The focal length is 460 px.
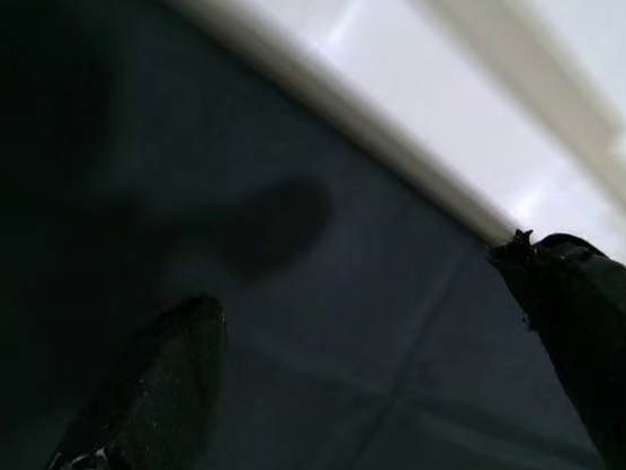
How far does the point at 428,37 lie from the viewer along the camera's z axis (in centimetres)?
14.0

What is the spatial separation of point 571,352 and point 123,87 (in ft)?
0.39

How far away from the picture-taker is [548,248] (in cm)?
8.9

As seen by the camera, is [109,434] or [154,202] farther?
[154,202]

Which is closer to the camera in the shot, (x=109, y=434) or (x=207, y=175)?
(x=109, y=434)

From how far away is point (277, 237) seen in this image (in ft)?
0.48

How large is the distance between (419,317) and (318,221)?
0.06m

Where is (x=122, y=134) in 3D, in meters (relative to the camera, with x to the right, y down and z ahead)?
(-0.051, -0.027, 0.124)

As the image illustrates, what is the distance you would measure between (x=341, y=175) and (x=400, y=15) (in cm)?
5.0

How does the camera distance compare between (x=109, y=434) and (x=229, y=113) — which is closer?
(x=109, y=434)

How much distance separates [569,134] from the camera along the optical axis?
0.17 m

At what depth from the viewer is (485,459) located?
19.6cm

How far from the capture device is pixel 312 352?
0.529 ft

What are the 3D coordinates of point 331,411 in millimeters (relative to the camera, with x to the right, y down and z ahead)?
(7, 66, 169)

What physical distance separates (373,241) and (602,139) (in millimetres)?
99

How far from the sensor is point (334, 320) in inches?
6.35

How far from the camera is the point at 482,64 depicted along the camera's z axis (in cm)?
14.7
